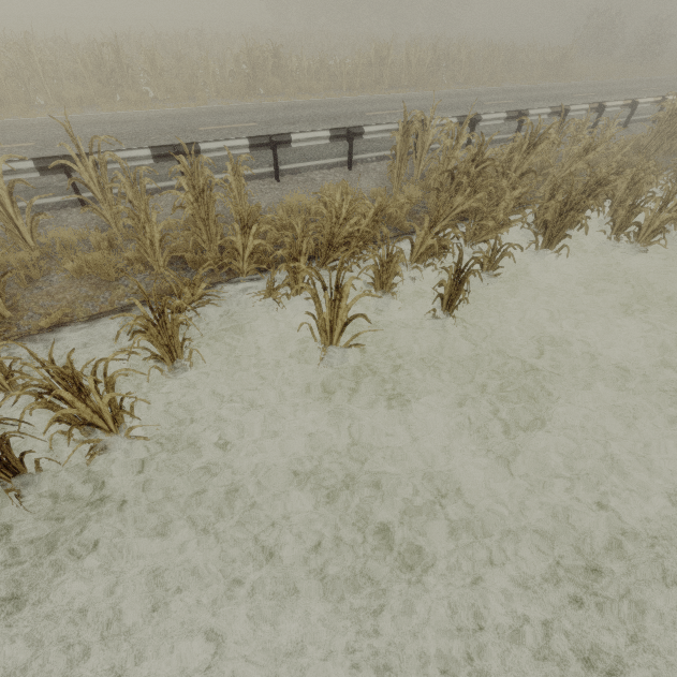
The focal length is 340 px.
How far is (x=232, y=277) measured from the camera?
5.70 meters

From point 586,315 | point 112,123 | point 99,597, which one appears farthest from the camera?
point 112,123

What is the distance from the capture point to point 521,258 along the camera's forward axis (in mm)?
7620

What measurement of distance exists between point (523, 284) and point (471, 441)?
401 cm

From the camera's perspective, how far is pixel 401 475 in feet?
13.2

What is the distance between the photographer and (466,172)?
6151 millimetres

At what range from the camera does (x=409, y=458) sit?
4168 millimetres

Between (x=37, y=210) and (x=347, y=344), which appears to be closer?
(x=347, y=344)

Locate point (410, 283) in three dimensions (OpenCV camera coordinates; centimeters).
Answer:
(140, -106, 668)

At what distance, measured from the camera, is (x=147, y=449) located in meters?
4.06

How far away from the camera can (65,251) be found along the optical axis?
17.9 ft

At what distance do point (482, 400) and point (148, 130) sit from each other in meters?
11.4

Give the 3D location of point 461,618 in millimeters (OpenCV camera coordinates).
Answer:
(1109, 2519, 3101)

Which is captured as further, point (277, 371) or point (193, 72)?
point (193, 72)

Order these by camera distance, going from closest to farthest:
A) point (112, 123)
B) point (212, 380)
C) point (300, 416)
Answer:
point (300, 416) → point (212, 380) → point (112, 123)

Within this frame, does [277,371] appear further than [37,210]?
No

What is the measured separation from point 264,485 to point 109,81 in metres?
17.6

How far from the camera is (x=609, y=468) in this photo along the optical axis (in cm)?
417

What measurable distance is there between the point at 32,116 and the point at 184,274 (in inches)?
446

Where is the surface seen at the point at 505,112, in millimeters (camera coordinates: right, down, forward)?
(5090, -6884, 10424)

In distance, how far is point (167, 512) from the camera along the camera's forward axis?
11.8ft

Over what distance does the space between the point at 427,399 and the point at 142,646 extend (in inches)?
152
